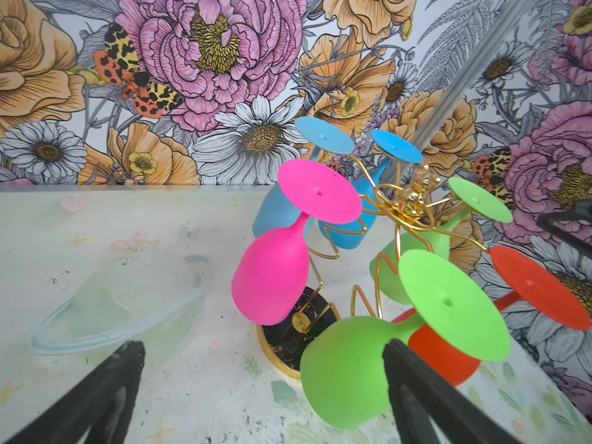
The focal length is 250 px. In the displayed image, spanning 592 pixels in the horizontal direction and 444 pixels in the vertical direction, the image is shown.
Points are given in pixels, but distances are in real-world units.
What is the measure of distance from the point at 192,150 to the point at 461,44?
0.752m

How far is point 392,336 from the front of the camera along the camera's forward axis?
21.2 cm

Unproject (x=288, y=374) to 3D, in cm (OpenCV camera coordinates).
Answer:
(-1.6, 22.5, 40.2)

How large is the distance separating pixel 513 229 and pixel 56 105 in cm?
107.0

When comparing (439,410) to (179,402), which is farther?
(179,402)

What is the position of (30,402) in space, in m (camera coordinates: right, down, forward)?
(-0.311, 0.199, 0.260)

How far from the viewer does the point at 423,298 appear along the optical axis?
17.3 centimetres

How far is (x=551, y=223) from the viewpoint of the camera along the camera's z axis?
37.4 cm

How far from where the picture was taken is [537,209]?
69.9cm

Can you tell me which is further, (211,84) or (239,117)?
(239,117)

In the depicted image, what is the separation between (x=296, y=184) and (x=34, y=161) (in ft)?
1.847

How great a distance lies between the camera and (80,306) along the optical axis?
33.9 centimetres

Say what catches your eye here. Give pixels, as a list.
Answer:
- wine glasses (271,276)

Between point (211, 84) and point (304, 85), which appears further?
point (304, 85)

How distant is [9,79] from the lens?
0.334m

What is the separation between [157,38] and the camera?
1.288 feet

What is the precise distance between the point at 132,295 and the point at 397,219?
40.2cm

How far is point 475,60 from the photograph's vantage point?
75.3 cm
